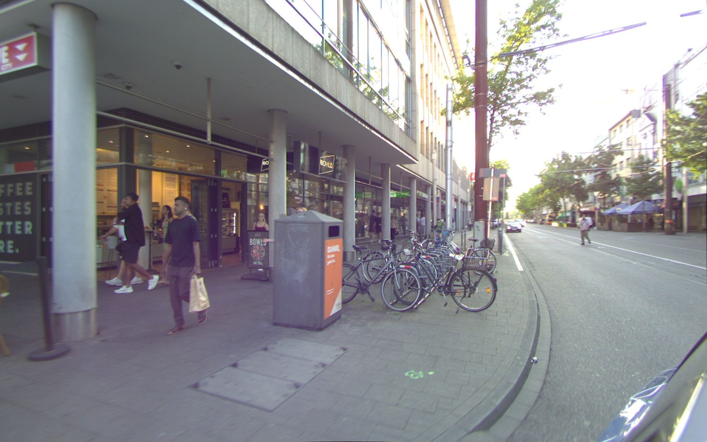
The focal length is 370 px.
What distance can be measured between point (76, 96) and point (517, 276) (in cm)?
976

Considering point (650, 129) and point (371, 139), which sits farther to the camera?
point (650, 129)

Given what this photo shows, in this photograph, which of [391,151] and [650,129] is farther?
[650,129]

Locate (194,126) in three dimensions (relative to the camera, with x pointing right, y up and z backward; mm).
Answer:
(-4232, 2381, -10000)

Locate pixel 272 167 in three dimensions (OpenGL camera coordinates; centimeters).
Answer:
(-173, 108, -829)

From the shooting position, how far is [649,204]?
40.0 m

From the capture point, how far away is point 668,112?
89.7 feet

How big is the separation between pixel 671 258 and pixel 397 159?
36.0ft

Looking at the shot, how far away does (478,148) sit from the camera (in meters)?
14.7

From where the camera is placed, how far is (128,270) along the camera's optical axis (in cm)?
714

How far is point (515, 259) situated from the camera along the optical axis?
46.1 ft

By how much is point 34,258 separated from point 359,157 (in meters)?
12.2

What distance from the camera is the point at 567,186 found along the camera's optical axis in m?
70.0

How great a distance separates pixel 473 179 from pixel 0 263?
47.5ft

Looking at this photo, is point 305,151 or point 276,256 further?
point 305,151

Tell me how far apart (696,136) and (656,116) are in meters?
27.7

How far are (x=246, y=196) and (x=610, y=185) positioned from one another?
55.2 m

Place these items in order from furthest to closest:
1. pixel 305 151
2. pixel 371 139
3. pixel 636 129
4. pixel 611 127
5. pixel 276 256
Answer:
pixel 611 127 → pixel 636 129 → pixel 371 139 → pixel 305 151 → pixel 276 256

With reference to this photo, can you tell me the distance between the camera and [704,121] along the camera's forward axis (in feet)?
81.8

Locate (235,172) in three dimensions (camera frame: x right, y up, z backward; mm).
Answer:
(-5245, 1959, -16878)

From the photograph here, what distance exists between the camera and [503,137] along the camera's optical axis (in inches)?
671

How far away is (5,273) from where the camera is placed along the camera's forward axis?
149 inches

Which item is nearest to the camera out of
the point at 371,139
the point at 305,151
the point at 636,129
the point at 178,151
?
the point at 305,151
